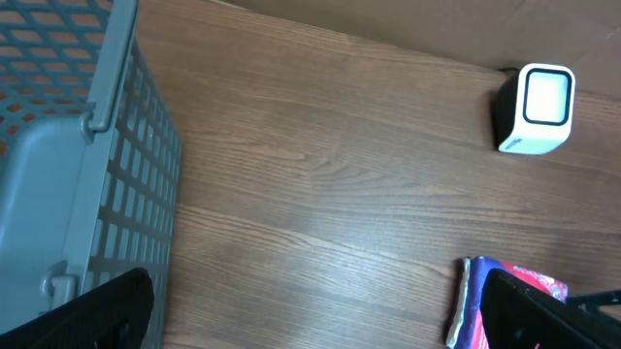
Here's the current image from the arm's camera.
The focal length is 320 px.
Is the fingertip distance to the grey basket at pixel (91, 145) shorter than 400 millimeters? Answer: yep
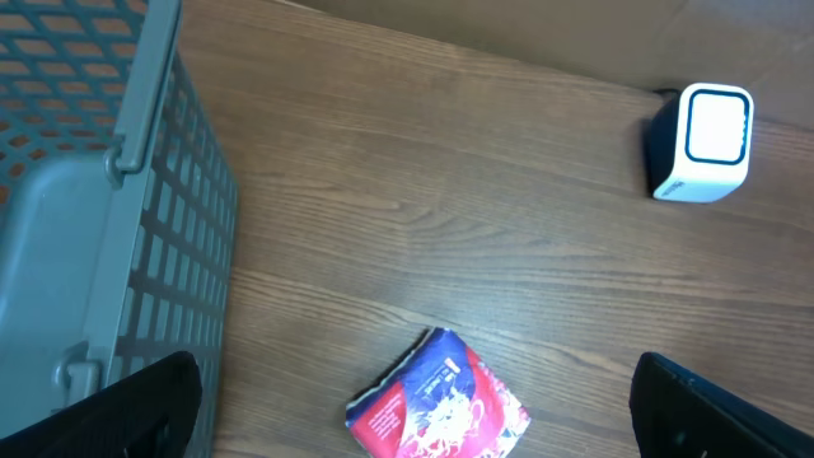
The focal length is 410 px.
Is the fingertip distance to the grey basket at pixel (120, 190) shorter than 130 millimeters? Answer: nope
